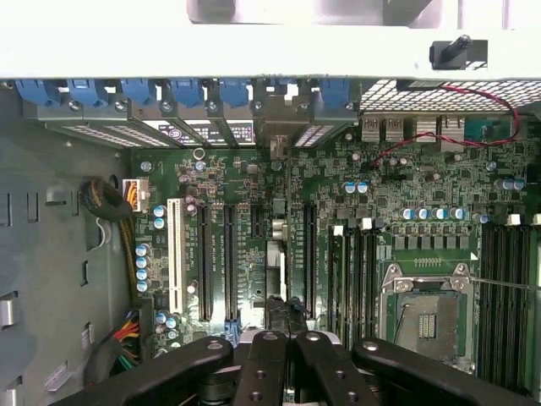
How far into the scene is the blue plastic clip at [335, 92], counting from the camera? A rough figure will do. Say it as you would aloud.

one hundred thirty-seven millimetres

